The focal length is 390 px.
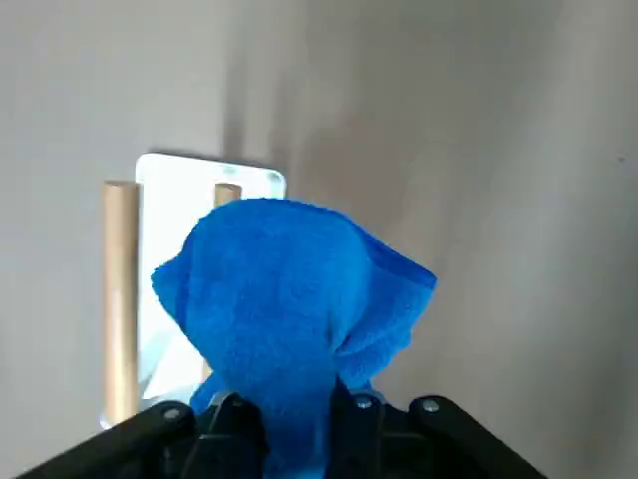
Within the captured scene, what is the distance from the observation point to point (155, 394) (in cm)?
30.8

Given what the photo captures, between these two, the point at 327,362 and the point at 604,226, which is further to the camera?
the point at 604,226

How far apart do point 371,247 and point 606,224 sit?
0.882ft

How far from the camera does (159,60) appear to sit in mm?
261

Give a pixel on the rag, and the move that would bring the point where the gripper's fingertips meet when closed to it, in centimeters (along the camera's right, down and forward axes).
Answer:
[289,298], offset (-0.2, -3.3, -3.2)

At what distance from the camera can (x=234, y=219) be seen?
0.136 m

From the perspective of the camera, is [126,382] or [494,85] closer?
[126,382]

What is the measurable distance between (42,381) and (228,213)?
300 mm

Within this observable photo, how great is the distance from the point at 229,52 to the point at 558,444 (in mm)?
453

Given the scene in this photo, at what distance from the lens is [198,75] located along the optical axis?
0.871ft

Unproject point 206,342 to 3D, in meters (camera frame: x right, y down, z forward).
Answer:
(-0.036, 0.031, 0.121)

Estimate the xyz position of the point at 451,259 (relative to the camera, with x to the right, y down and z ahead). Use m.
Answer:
(0.106, 0.012, 0.315)

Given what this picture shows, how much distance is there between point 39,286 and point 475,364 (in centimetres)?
36.8

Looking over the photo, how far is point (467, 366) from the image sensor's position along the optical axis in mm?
344

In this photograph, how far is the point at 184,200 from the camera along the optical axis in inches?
11.22

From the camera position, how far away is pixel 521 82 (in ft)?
0.924

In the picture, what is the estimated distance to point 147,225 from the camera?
289mm

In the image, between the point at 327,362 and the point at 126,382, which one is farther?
the point at 126,382
